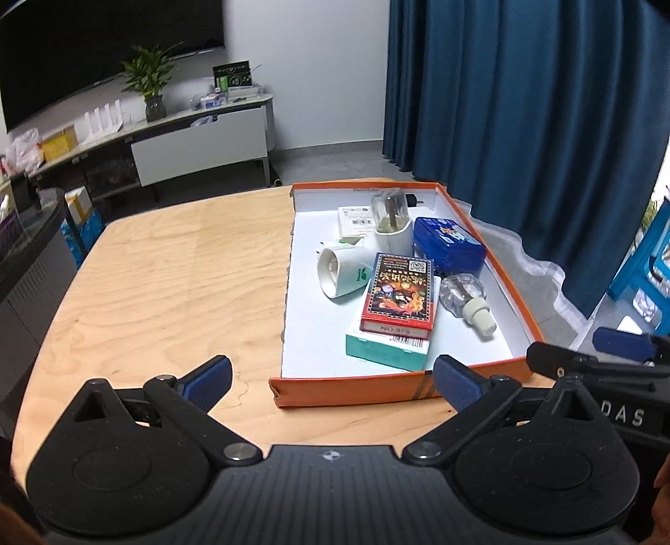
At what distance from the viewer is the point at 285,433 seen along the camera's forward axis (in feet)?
0.771

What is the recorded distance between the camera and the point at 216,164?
1295 mm

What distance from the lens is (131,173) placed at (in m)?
1.240

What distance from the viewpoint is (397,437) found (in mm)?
232

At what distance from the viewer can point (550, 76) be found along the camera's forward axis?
68.1 centimetres

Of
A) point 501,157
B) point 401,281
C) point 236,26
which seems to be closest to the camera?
point 401,281

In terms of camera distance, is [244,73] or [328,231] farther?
[244,73]

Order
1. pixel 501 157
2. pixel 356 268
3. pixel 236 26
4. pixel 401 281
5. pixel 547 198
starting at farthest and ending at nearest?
1. pixel 236 26
2. pixel 501 157
3. pixel 547 198
4. pixel 356 268
5. pixel 401 281

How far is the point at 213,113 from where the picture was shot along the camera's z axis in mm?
1180

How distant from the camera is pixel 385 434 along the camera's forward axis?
0.235 m

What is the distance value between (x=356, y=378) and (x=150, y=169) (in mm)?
1416

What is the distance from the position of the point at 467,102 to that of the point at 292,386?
4.555ft

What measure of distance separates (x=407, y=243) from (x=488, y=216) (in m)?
1.074

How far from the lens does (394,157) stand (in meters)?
1.768

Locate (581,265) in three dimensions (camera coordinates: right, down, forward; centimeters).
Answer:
(84.2, -7.1, 81.2)

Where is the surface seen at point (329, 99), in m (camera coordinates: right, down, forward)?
(-0.024, -1.119, 1.639)

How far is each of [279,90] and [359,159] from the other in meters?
0.656

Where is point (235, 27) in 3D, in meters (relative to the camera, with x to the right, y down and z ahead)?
(-0.521, -1.383, 1.180)

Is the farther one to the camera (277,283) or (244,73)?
(244,73)

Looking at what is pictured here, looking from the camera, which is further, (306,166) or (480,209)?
(306,166)

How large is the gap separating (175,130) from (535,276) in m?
1.634

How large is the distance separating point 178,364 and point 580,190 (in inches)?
46.29

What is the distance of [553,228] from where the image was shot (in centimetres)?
92.2
